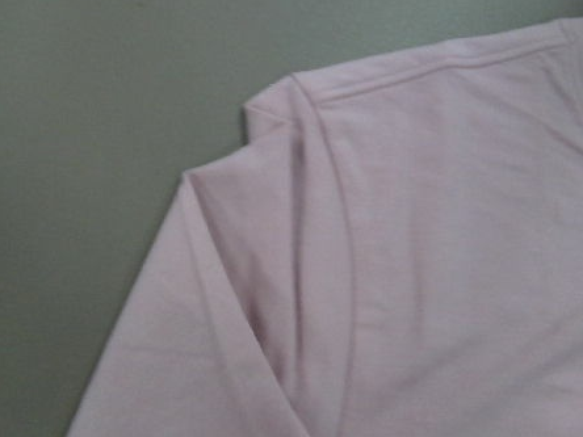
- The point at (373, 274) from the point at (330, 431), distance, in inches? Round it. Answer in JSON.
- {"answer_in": 2}
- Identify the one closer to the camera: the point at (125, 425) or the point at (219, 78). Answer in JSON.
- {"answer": "point at (125, 425)"}
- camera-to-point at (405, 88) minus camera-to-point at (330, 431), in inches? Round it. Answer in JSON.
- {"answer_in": 2}
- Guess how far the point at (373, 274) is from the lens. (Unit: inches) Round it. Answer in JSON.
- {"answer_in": 9}
